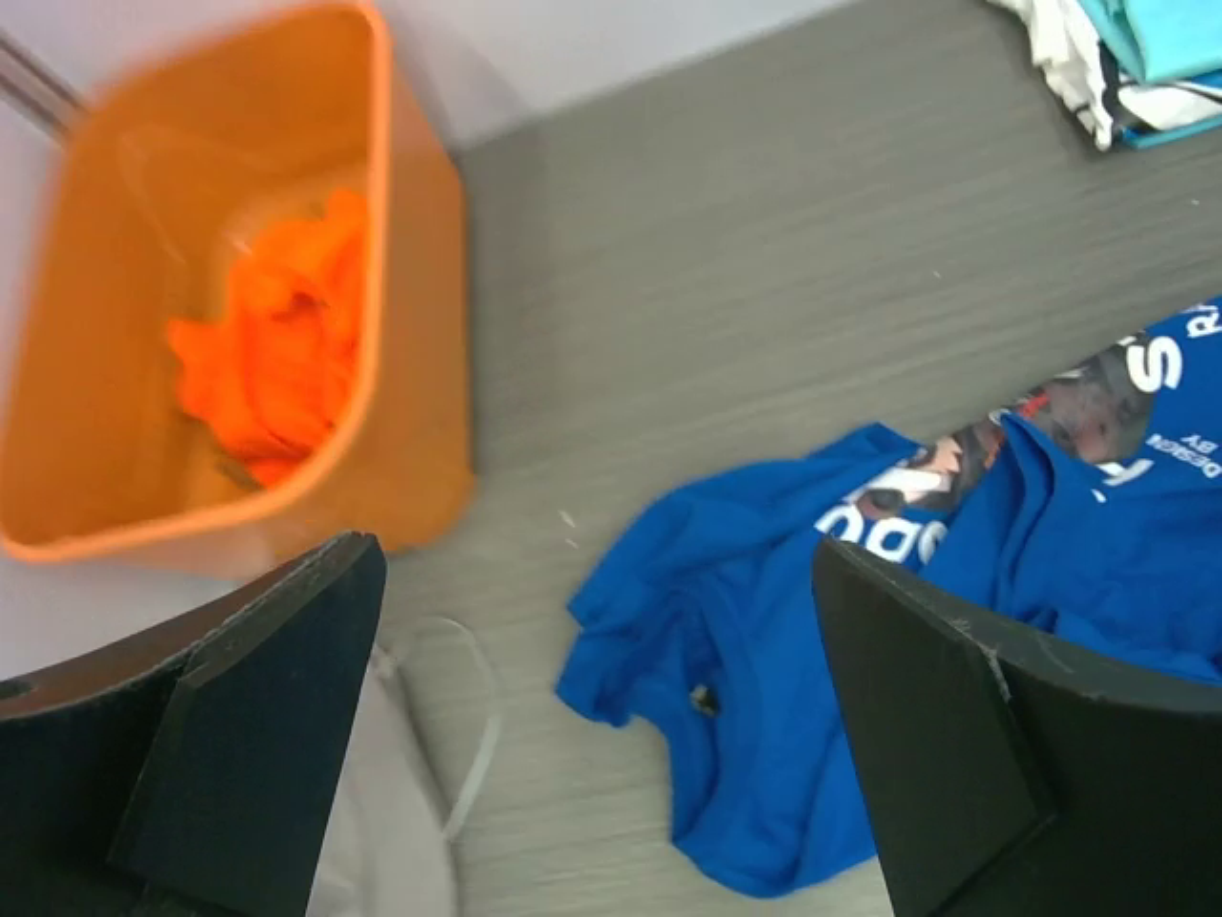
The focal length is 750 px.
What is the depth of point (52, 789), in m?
0.060
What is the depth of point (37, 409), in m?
0.487
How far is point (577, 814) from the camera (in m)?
0.447
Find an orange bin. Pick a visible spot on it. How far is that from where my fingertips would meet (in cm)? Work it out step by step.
Where the fingertips would meet: at (595, 554), depth: about 14.9 cm
Orange bin: at (235, 134), depth: about 59.6 cm
Ahead = object depth - fingertip depth = 59.6 - 14.9 = 44.7 cm
Right of the fingertips: about -29.9 cm
Down from the fingertips: about -28.1 cm
Distance = sqrt(ahead^2 + right^2 + down^2) = sqrt(44.7^2 + (-29.9)^2 + (-28.1)^2) = 60.7 cm
